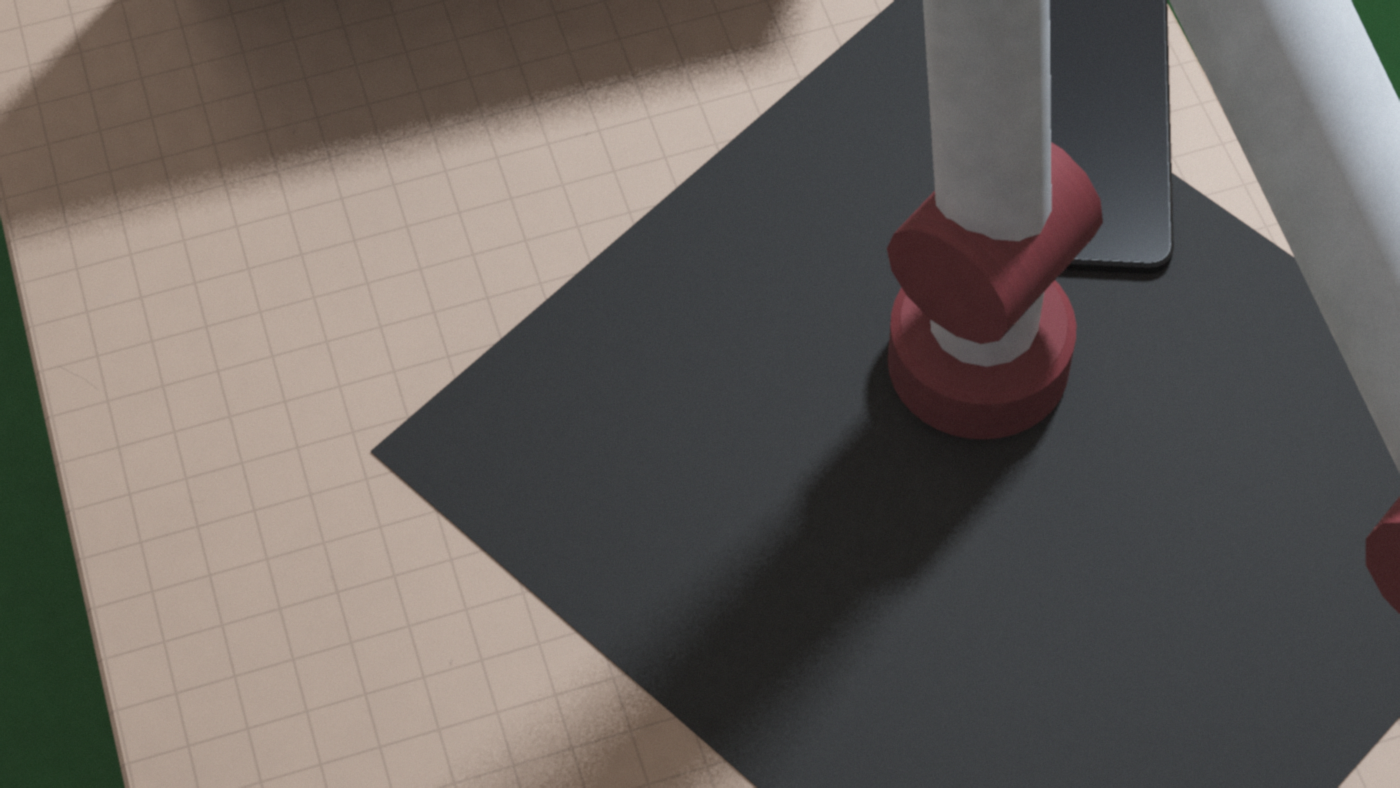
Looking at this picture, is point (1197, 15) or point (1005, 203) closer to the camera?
point (1197, 15)

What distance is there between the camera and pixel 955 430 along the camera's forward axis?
3.517 feet

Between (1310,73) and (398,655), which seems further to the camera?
(398,655)

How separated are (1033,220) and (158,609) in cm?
37.6

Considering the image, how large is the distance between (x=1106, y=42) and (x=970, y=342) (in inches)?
7.99

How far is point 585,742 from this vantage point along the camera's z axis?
1013 millimetres

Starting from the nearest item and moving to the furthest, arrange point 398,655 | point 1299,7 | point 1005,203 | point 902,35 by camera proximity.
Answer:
1. point 1299,7
2. point 1005,203
3. point 398,655
4. point 902,35

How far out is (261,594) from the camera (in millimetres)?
1049

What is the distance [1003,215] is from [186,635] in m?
0.360

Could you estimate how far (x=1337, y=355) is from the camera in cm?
109.6

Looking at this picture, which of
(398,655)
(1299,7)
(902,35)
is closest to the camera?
(1299,7)

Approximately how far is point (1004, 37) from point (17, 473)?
1.346 meters

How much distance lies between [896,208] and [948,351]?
0.341 feet

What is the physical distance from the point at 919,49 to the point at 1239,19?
0.473 meters

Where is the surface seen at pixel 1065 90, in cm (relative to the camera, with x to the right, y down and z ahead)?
(16.1, -13.4, 116.1)

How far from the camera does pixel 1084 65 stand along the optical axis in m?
1.169

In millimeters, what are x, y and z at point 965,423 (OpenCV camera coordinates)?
(107, 12, 1065)

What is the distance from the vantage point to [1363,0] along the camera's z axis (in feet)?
7.513

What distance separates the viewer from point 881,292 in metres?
1.117

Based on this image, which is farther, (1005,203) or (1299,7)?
(1005,203)

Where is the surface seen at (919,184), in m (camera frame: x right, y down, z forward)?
(0.095, -0.091, 1.147)

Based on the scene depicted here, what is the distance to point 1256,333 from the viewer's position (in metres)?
1.103

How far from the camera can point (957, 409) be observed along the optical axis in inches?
41.66
